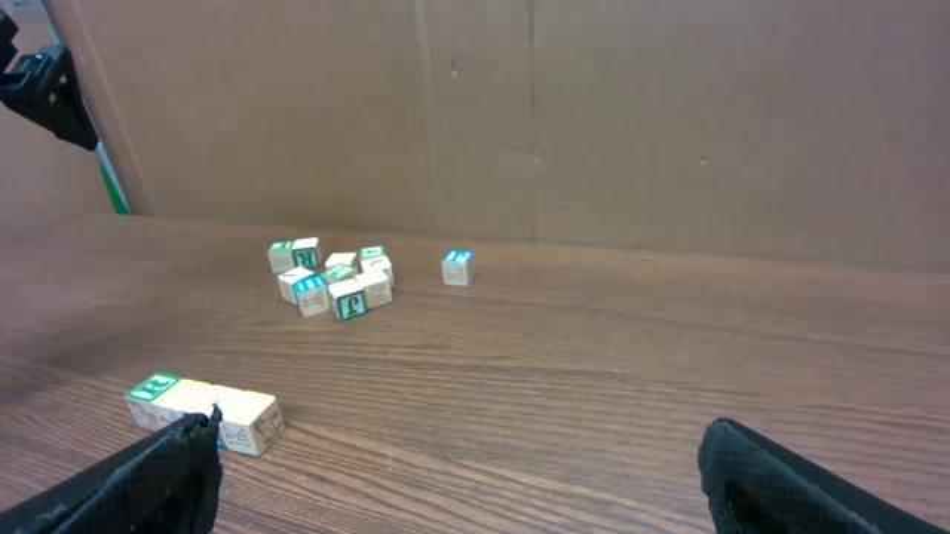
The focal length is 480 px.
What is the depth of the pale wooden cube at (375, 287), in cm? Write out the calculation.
True size ≈ 4.0 cm
Endpoints: (368, 270), (382, 304)
Size in pixels = √((382 − 368)² + (304 − 270)²) = 37 px
Depth = focal length × true size ÷ size in pixels = 480 × 4.0 ÷ 37 = 51.9 cm
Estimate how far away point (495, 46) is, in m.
0.556
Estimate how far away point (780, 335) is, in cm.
41.9
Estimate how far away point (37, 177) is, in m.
0.871
